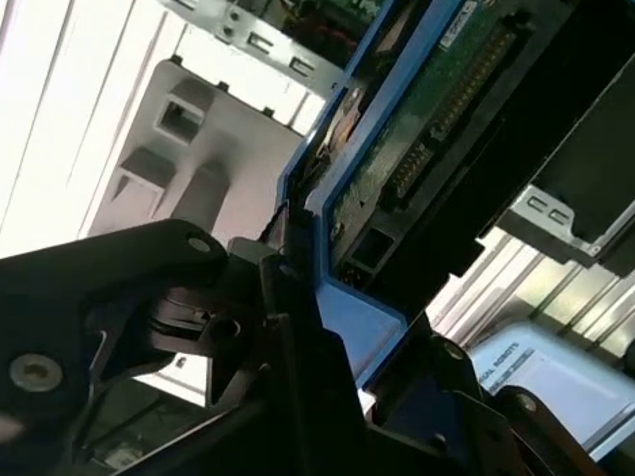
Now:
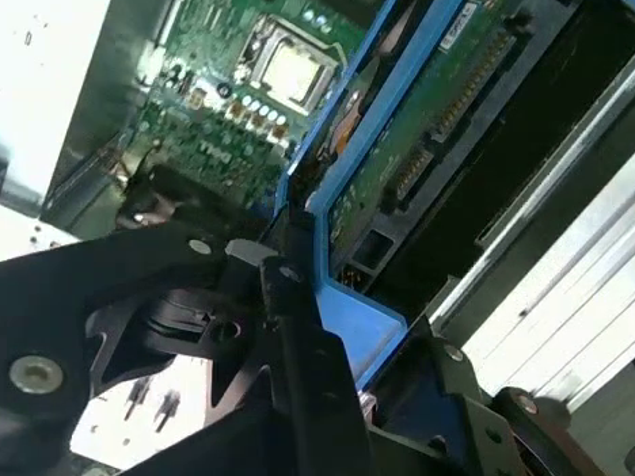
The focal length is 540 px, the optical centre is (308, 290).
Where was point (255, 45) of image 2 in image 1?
out of view
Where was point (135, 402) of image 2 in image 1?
hidden
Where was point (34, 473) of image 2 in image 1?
on the gripper
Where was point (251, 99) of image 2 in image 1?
out of view
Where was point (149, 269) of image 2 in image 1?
on the gripper
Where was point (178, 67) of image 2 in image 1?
out of view
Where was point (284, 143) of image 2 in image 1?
out of view
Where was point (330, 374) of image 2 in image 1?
on the gripper
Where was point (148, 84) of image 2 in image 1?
out of view
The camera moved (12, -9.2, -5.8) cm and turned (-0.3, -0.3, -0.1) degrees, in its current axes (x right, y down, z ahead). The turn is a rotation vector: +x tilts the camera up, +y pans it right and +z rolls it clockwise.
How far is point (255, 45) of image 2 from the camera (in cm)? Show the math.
In image 1: out of view, so can't triangulate
Estimated depth ≈ 38.9 cm
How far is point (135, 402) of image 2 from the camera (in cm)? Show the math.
In image 1: hidden, so can't triangulate
Estimated depth ≈ 57.4 cm
